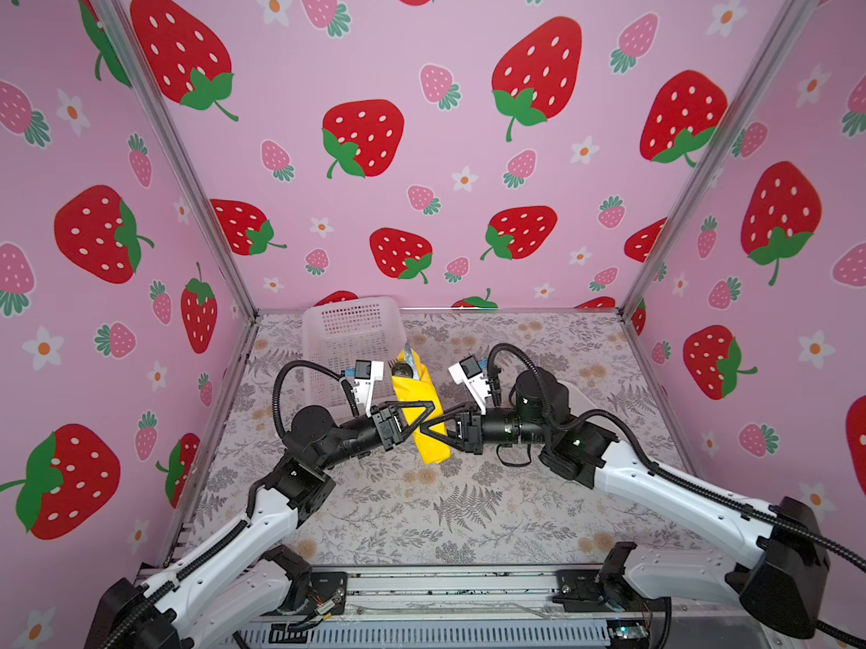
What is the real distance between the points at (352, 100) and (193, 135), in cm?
35.9
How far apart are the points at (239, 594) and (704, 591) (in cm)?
63.3
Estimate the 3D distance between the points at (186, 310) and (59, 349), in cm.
33.8
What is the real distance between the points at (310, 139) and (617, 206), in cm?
77.2
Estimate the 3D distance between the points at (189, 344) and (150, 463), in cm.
28.6
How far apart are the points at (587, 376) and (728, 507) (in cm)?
66.2
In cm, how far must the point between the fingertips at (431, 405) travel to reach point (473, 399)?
8.2
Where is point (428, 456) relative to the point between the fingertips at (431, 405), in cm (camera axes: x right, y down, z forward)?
-0.4, 8.5, -0.6
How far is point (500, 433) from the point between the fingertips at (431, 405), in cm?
12.5
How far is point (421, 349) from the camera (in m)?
1.154
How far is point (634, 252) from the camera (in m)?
1.116
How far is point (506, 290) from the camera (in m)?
1.226
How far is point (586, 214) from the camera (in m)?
1.043
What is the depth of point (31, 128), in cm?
56.7
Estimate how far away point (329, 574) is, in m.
0.767
